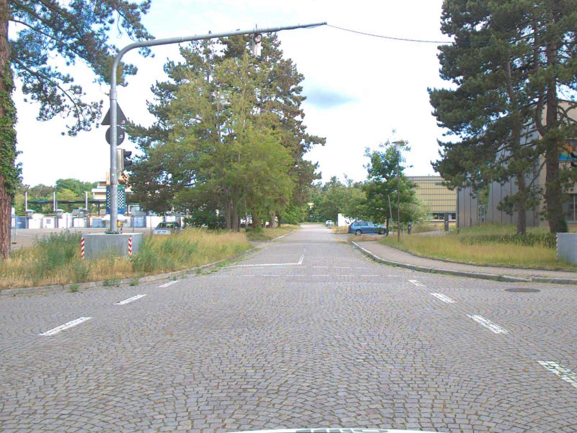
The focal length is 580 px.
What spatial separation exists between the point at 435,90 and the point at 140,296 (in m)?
27.8

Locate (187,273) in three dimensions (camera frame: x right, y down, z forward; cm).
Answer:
(-295, 160, 1719)

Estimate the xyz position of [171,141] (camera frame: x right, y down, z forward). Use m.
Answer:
(-10.51, -6.41, 52.95)

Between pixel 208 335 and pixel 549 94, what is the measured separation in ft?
99.1

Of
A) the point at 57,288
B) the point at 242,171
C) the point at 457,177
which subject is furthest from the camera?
the point at 242,171

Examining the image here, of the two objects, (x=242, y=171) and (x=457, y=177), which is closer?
(x=457, y=177)

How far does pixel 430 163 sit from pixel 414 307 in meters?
28.2

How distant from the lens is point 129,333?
7.95 m

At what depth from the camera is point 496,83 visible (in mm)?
30325

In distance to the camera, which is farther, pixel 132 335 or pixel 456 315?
pixel 456 315

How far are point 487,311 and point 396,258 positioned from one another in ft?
43.4

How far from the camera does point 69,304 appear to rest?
11.0 metres

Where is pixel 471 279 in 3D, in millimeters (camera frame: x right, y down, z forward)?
(4898, 1602, 15418)

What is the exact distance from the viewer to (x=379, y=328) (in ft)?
26.0

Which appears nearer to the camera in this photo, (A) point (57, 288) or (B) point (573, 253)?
(A) point (57, 288)

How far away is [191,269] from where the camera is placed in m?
17.6

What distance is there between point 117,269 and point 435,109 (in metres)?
23.9

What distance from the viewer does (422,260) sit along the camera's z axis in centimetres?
2095

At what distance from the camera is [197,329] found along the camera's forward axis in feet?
26.7

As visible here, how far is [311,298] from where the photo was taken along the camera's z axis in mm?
11090

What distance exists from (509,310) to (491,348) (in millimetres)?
3011

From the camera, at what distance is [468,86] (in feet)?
98.9

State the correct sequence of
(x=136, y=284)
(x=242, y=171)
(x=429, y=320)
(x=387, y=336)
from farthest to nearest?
(x=242, y=171) > (x=136, y=284) > (x=429, y=320) > (x=387, y=336)
